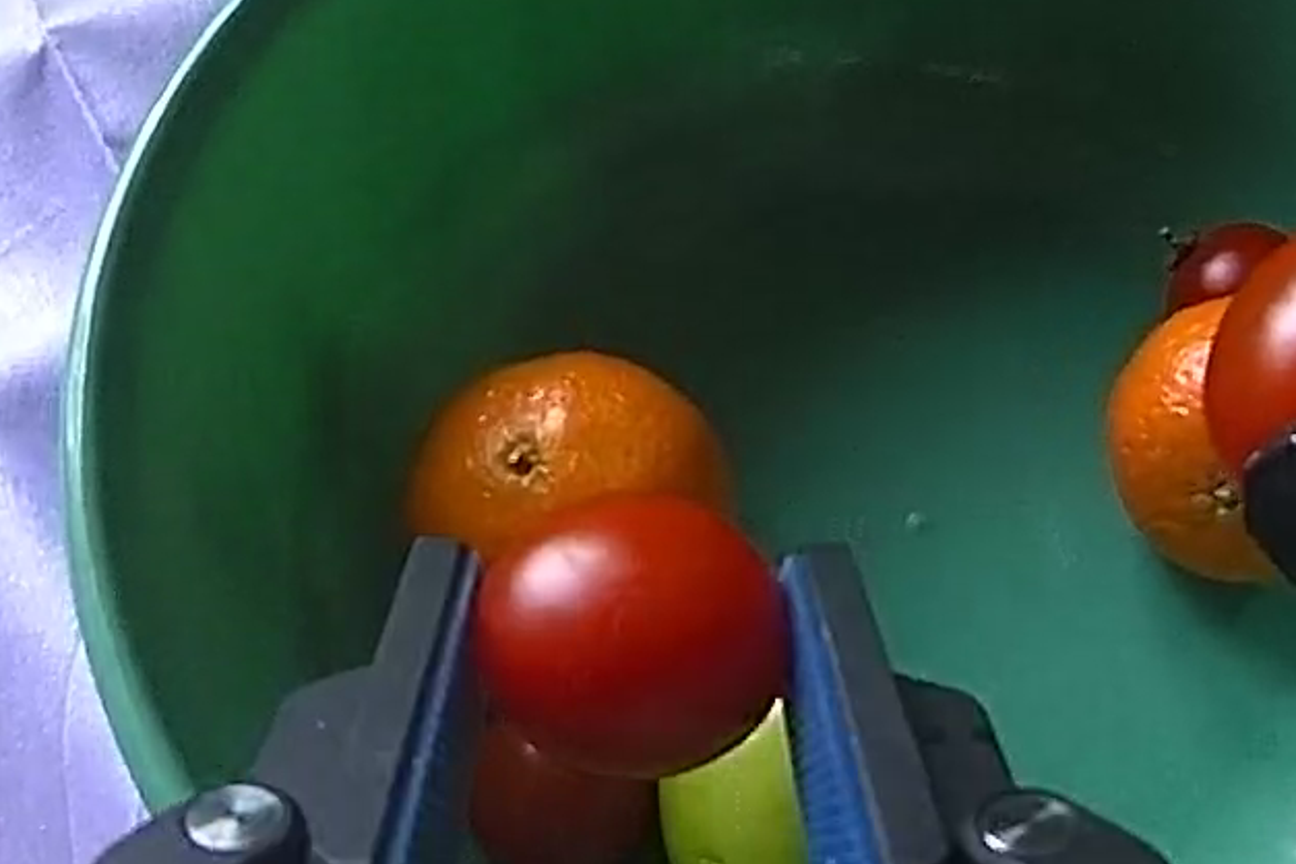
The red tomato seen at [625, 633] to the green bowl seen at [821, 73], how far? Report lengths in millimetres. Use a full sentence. The red tomato seen at [625, 633] and the green bowl seen at [821, 73] are 141 mm apart.
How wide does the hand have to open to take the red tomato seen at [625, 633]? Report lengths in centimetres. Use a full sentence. To fit around the red tomato seen at [625, 633], the fingers should spread 2.8 cm.
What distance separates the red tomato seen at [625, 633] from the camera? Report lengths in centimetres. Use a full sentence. The red tomato seen at [625, 633] lies at roughly 10.4 cm from the camera.
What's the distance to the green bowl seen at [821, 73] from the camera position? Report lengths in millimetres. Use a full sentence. The estimated depth of the green bowl seen at [821, 73] from the camera is 224 mm.
